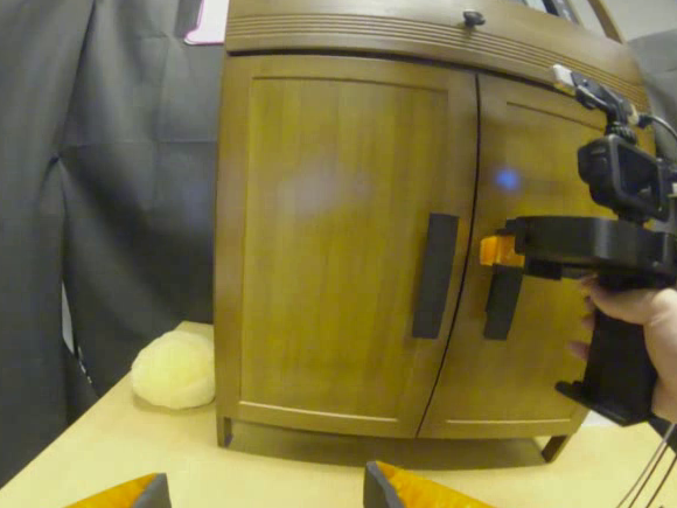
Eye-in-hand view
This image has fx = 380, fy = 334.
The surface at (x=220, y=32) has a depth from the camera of 34.9 in.
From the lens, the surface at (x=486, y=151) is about 16.5 in away.
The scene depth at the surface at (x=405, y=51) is 15.5 in.
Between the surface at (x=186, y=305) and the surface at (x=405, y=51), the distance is 36.0 in.
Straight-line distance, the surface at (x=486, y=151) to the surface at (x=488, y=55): 6.0 in.
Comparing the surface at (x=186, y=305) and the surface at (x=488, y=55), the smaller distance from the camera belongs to the surface at (x=488, y=55).
